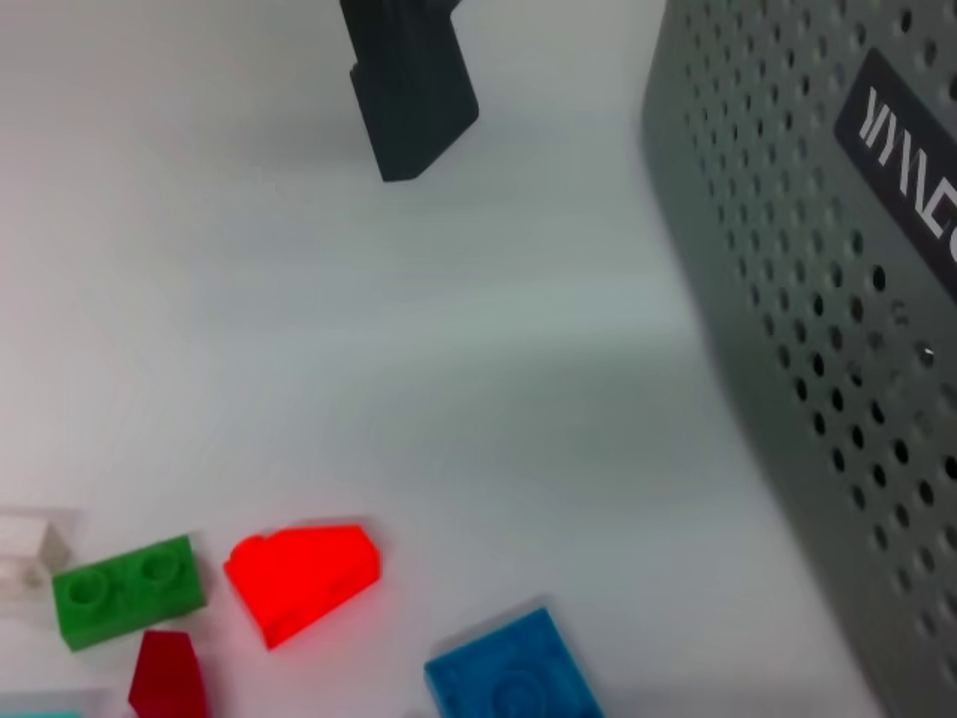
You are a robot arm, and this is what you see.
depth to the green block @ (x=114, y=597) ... 21 cm
